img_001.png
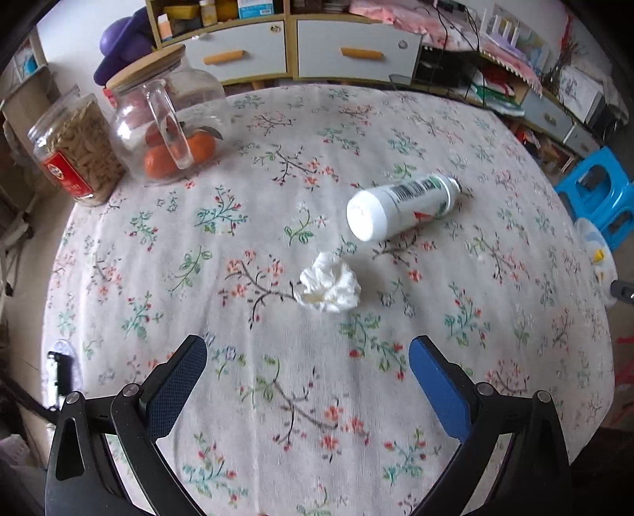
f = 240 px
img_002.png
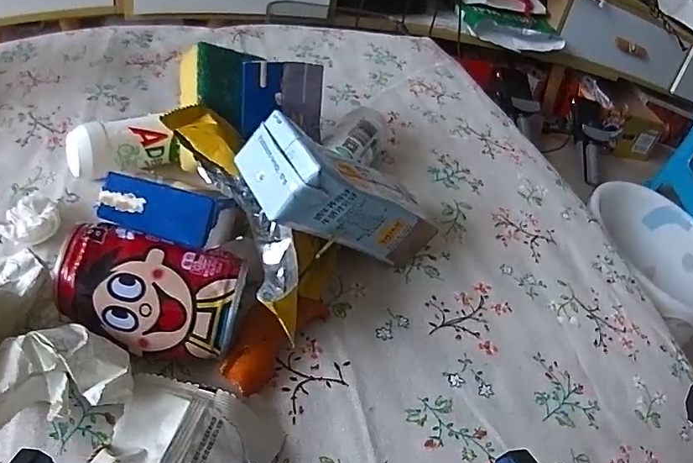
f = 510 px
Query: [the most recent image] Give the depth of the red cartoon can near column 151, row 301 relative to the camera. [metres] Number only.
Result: 0.21
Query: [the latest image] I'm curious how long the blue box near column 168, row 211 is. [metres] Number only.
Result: 0.06
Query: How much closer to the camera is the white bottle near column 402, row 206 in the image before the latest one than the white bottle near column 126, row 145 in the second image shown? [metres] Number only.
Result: 0.14
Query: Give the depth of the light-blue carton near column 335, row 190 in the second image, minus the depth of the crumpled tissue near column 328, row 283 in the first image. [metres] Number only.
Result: 0.08
